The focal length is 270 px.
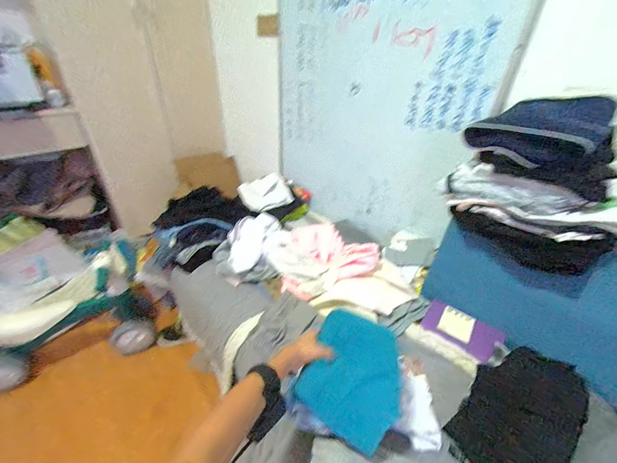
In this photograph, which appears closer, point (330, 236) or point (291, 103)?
point (330, 236)

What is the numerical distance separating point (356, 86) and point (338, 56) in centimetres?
12.8

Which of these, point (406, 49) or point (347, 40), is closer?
point (406, 49)

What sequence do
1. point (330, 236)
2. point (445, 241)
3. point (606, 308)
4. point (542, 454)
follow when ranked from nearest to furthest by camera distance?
1. point (542, 454)
2. point (606, 308)
3. point (445, 241)
4. point (330, 236)

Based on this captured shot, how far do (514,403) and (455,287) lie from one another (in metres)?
0.30

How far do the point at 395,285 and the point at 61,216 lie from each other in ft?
6.94

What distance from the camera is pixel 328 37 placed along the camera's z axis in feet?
3.27

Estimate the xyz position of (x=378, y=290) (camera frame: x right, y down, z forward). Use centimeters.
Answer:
(21.1, 17.6, 80.1)

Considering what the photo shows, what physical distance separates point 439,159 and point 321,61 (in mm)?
604

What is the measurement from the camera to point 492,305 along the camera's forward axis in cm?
74.0

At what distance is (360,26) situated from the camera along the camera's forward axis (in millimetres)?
905

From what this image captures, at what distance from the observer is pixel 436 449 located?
0.51m

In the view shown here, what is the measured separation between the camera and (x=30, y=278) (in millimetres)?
1399

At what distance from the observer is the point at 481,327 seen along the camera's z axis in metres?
0.73

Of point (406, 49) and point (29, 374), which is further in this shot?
point (29, 374)

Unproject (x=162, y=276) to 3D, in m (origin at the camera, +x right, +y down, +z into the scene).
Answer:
(-0.548, 0.169, 1.003)

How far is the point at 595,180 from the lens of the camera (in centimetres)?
52.4

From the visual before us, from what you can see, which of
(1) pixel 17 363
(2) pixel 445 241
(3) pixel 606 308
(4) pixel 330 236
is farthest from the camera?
(1) pixel 17 363

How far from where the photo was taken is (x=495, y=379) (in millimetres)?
600

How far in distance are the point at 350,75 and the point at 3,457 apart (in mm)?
1968

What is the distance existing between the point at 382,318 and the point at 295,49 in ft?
3.52

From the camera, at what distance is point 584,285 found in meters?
0.61

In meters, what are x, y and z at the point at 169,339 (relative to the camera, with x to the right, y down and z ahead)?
(-0.614, 0.476, 1.182)
